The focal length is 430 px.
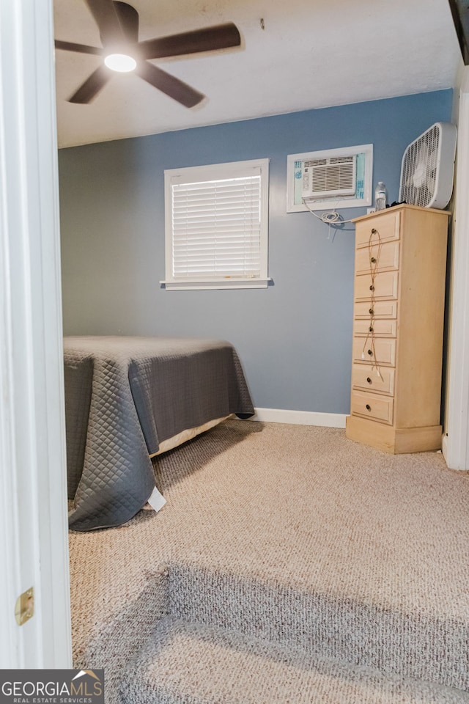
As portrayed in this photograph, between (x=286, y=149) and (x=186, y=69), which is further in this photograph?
(x=286, y=149)

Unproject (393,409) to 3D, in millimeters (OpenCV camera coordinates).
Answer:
(898, 326, 2449)

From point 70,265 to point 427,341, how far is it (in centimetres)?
298

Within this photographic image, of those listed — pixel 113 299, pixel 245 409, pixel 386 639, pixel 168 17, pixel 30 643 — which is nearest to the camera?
pixel 30 643

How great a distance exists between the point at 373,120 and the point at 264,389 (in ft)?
6.67

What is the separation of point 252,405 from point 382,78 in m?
2.29

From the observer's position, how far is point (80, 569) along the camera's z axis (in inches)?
48.8

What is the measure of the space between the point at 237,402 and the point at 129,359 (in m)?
1.44

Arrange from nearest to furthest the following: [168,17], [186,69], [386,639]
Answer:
[386,639] → [168,17] → [186,69]

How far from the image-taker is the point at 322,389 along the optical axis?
10.4 ft

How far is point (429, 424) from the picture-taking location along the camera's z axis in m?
2.54

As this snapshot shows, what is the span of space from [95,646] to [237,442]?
5.75 feet

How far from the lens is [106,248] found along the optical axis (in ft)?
12.1

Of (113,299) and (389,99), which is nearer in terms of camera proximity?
(389,99)

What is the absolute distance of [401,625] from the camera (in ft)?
3.58

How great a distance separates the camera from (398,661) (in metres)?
1.10

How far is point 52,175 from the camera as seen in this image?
661 mm

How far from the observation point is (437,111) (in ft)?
9.24

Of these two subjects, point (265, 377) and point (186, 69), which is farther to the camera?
point (265, 377)

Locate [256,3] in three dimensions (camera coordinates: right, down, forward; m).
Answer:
(0.10, -1.64, 2.04)

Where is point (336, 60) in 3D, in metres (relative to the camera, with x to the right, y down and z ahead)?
(0.59, -1.69, 2.51)

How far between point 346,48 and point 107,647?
290cm

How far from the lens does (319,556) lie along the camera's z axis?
4.32ft
